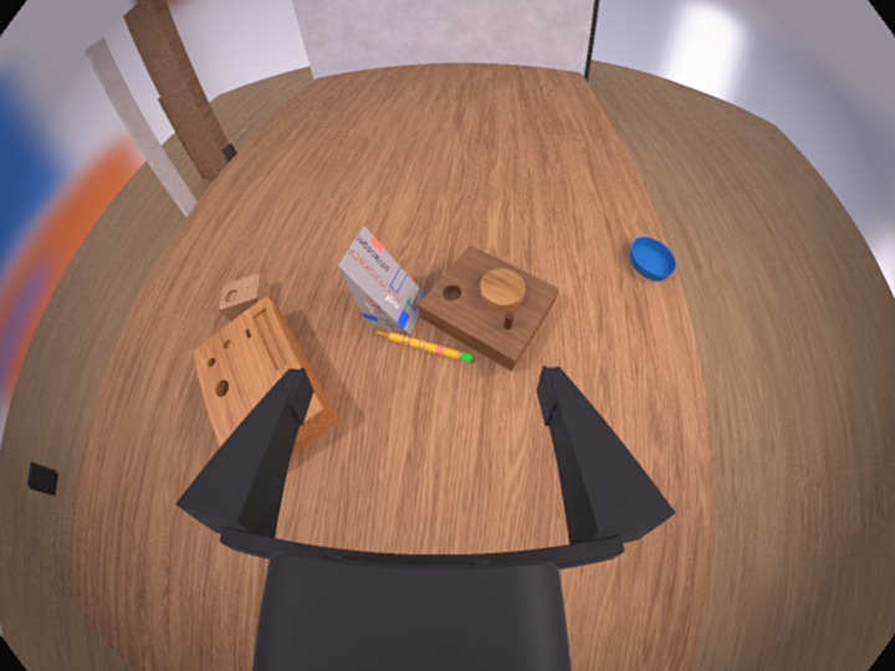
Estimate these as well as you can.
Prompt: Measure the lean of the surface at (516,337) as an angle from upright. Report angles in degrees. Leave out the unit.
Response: 90

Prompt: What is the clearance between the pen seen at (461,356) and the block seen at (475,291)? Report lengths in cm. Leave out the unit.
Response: 0.9

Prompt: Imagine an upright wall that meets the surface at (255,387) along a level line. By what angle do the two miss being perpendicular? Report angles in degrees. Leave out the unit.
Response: 0

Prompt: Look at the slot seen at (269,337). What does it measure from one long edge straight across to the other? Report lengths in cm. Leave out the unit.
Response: 1.9

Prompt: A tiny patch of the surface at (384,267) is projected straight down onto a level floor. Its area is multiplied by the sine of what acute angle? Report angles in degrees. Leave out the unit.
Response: 28

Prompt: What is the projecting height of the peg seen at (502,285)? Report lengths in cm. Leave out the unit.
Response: 1.1

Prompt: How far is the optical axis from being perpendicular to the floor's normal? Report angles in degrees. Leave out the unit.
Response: 62

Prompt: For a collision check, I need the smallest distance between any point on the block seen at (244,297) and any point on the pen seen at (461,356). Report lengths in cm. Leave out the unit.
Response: 16.9

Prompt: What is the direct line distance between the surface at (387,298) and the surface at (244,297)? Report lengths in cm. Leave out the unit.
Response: 20.7

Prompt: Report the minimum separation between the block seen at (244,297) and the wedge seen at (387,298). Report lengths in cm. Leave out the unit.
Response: 15.0

